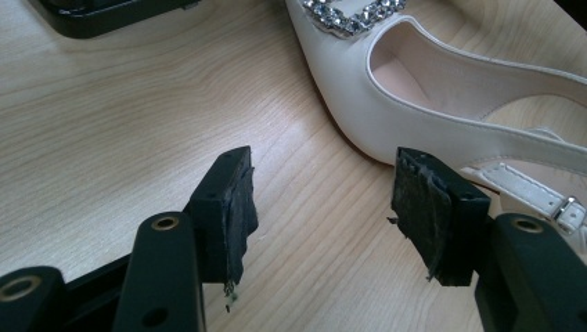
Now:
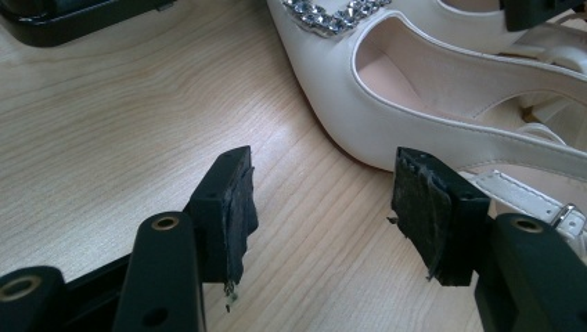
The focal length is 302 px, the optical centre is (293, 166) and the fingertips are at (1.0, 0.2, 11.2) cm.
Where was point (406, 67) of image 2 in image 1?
[416, 69]
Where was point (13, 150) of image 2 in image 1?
[50, 131]
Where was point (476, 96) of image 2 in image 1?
[483, 98]
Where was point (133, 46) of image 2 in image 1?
[160, 41]
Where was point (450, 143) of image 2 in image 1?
[459, 139]
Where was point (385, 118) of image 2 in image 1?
[397, 115]
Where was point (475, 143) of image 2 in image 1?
[483, 139]
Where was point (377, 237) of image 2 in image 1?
[384, 230]
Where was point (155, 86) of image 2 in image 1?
[180, 78]
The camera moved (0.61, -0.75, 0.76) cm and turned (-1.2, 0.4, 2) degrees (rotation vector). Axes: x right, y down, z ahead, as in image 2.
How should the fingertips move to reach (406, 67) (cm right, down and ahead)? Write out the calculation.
Match in image 1: (416, 69)
Lens distortion: small
With the camera's turn undone = (416, 69) rotated by (1.2, -0.4, -2) degrees = (411, 58)
Shift in y = 58 - 67 = -9 px, too small to triangulate
Estimated depth ≈ 18.7 cm
Right of the camera = (x - centre x) × depth / focal length = (406 - 293) × 18.7 / 302 = 7.0 cm
Down from the camera = (y - centre y) × depth / focal length = (67 - 166) × 18.7 / 302 = -6.1 cm
From the fingertips = (right, down, depth) - fingertips = (7.0, -6.1, 18.7) - (1.0, 0.2, 11.2) = (6.0, -6.3, 7.5) cm
Would the fingertips close on that exact spot? no
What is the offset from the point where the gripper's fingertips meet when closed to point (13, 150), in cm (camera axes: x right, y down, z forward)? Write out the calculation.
Match in image 1: (50, 131)
Lens distortion: small
With the camera's turn undone = (50, 131) rotated by (1.2, -0.4, -2) degrees = (45, 133)
Shift in x = 45 - 13 = 32 px
Pixels from centre = 45 - 293 = -248 px
Depth = (focal length × move right - pixels from centre × move ahead) / shift = (302 × 0.61 - (-248) × 0.76) / 32 = (184.22 - (-188.48)) / 32 = 372.7 / 32 = 11.6 cm
Right of the camera = (x - centre x) × depth / focal length = (13 - 293) × 11.6 / 302 = -10.8 cm
Down from the camera = (y - centre y) × depth / focal length = (150 - 166) × 11.6 / 302 = -0.6 cm
From the fingertips = (right, down, depth) - fingertips = (-10.8, -0.6, 11.6) - (1.0, 0.2, 11.2) = (-11.8, -0.8, 0.4) cm
Would the fingertips close on that exact spot? no
